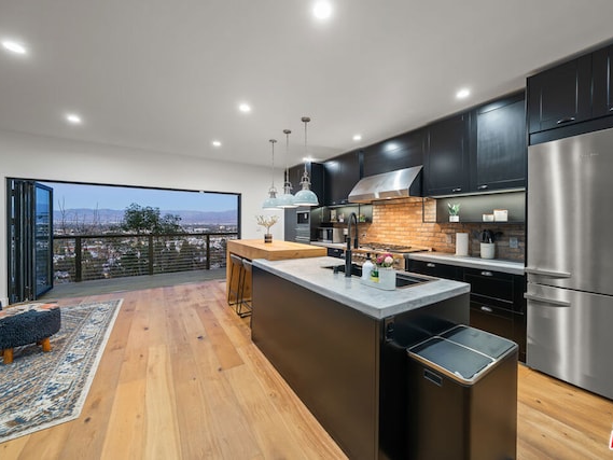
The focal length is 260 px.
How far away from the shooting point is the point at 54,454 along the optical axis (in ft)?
4.98

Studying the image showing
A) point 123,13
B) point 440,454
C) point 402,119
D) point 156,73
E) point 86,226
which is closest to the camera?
point 440,454

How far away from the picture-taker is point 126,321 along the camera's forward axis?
3.47 meters

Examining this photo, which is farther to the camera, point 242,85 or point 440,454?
point 242,85

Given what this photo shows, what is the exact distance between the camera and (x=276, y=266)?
2413mm

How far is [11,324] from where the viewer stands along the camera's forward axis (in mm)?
2403

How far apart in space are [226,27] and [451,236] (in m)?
3.47

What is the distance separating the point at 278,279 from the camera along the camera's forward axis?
2326 mm

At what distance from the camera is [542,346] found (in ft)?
7.10

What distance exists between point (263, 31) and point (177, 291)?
4.44m

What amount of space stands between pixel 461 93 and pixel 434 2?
54.8 inches

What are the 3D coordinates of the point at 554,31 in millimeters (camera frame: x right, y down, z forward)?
(1785, -1425, 1803)

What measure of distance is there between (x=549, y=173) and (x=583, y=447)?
192cm

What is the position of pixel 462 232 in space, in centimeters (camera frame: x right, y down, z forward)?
(211, 3, 343)

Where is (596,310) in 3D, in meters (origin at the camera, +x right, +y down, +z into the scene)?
(2.18, 0.61, 1.87)

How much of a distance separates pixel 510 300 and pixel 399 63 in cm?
241

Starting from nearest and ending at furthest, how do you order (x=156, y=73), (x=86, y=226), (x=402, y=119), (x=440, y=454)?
(x=440, y=454) → (x=156, y=73) → (x=402, y=119) → (x=86, y=226)

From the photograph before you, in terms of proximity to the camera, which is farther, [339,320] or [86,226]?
[86,226]

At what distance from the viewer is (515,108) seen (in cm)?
257

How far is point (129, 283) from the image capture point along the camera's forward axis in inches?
211

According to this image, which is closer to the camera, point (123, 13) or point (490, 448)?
point (490, 448)

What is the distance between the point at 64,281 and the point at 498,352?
23.1ft

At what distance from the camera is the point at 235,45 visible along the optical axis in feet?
6.83
